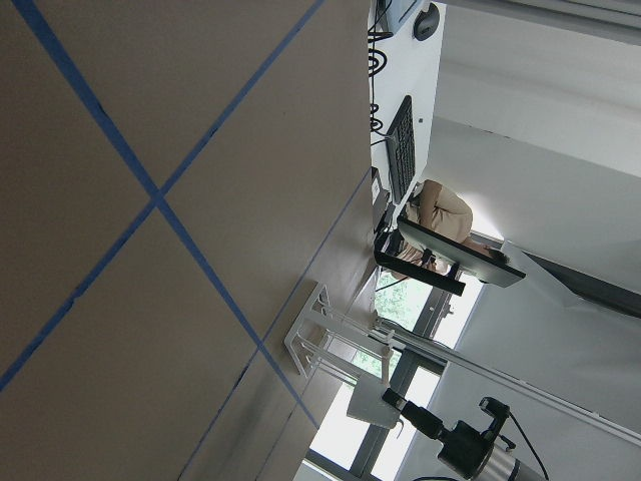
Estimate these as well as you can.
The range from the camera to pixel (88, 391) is 41 cm.
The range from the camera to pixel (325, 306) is 95 cm.
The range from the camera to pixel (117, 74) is 31 cm.
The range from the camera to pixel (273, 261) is 66 cm.
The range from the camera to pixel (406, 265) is 135 cm.
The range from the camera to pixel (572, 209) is 256 cm.
